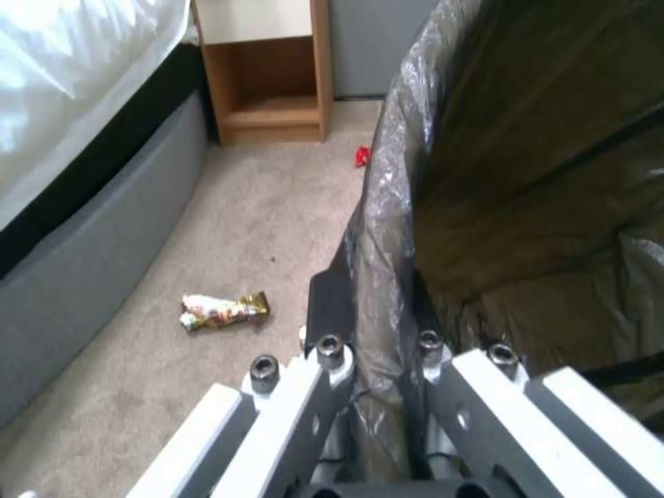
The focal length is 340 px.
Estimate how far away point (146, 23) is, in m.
0.810
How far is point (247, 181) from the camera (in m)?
1.136
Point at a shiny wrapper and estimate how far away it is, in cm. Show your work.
Location: (204, 310)
Opposite edges: (182, 313), (269, 310)
Span in the image = √((269 - 182)² + (313 - 310)²) = 87 px
True span ≈ 18.2 cm
Distance = focal length × true span / span in the image = 340 × 18.2 / 87 = 71.1 cm
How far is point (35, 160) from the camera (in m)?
0.589
